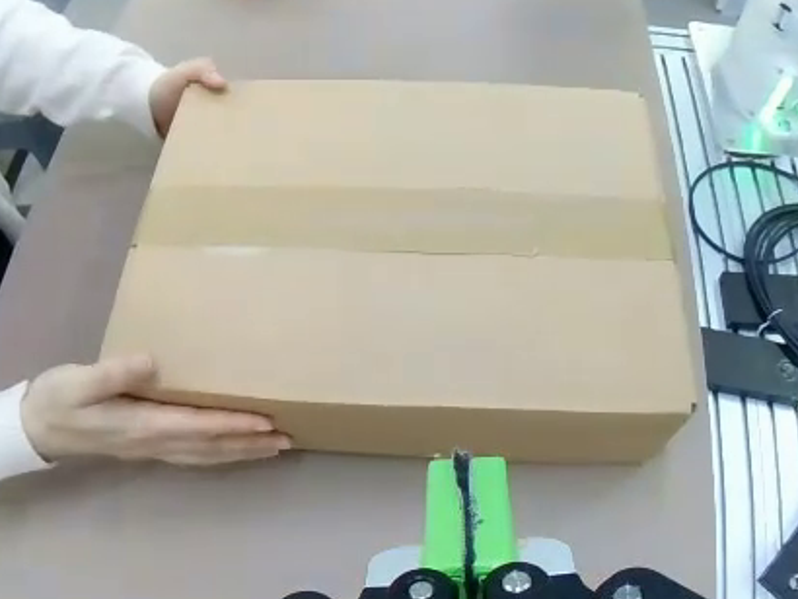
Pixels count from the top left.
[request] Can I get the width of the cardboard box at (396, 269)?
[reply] About 361 mm across.
